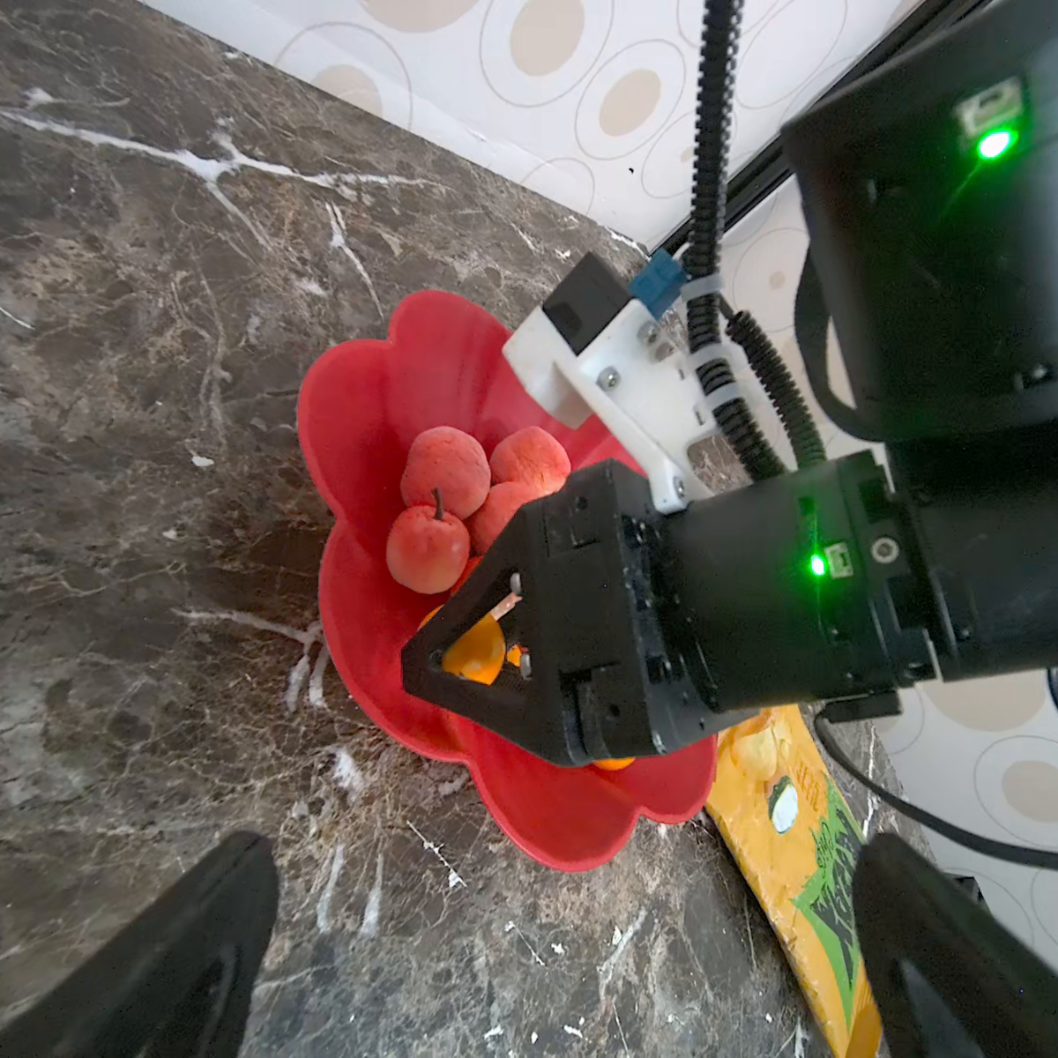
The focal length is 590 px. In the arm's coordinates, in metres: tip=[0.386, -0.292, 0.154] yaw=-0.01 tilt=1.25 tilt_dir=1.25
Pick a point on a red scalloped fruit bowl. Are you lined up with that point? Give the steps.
Red scalloped fruit bowl: pixel (379, 391)
Where the gripper would land if it went straight down: (241, 933)
Gap right in the picture: about -0.017 m (as if seen from straight overhead; perspective puts the point's pixel right of the landing spot)
Gap up in the picture: about 0.179 m
Picture right, in the arm's axes = (cos(yaw), sin(yaw)) = (cos(-0.01), sin(-0.01)) = (1.000, -0.010)
Picture up, in the arm's axes = (-sin(yaw), cos(yaw)) = (0.010, 1.000)
Move = gap right * picture right + gap up * picture up = -0.017 * (1.000, -0.010) + 0.179 * (0.010, 1.000) = (-0.015, 0.179) m
Target = tip + move = (0.386, -0.292) + (-0.015, 0.179) = (0.371, -0.113) m
Distance to move = sqrt((-0.015)^2 + 0.179^2) = 0.180 m
Lined up (within 0.02 m)? 0.180 >= 0.02, so no
